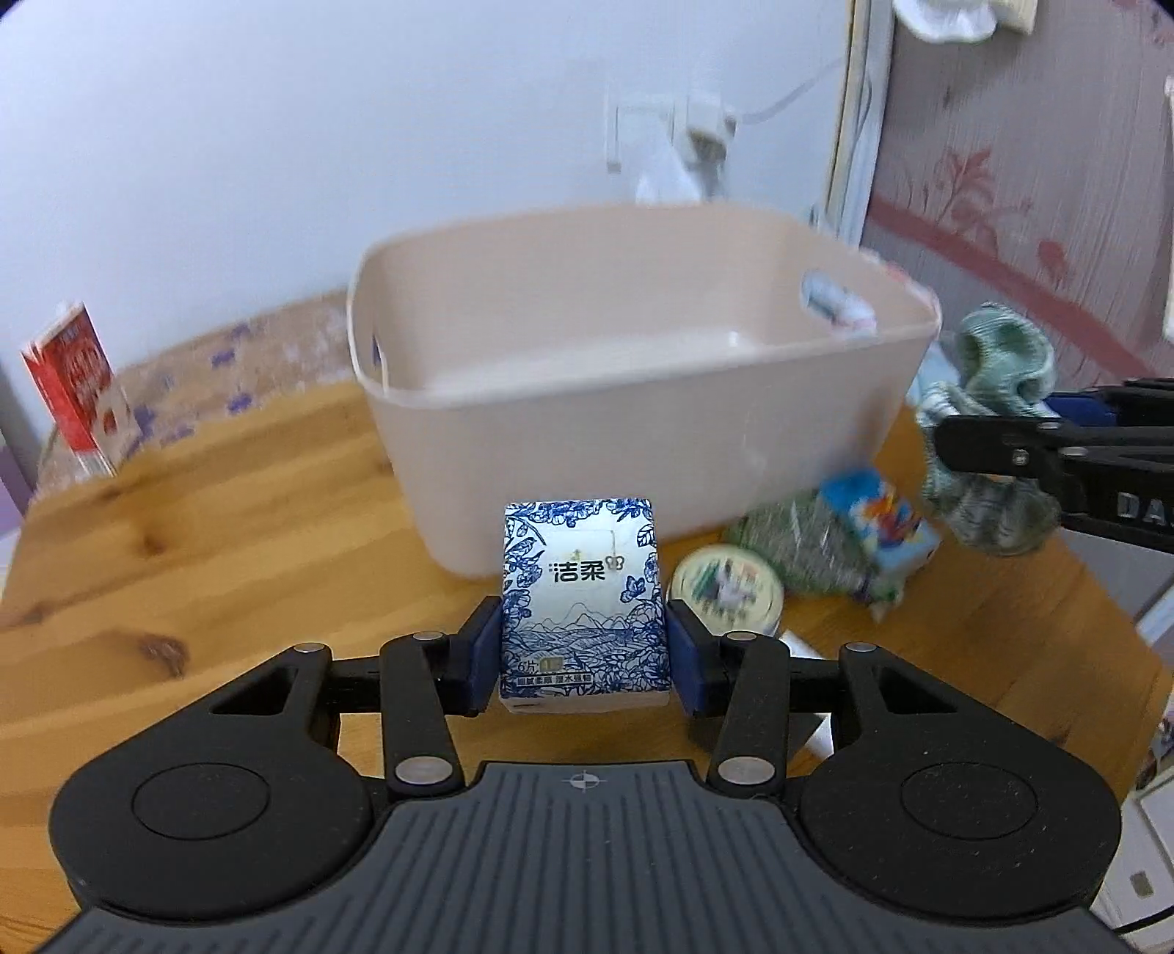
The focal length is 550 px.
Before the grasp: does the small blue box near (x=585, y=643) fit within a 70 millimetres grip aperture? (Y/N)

Y

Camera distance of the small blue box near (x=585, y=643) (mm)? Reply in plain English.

About 137 millimetres from the camera.

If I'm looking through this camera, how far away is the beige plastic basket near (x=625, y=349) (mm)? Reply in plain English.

It's roughly 416 millimetres from the lens.

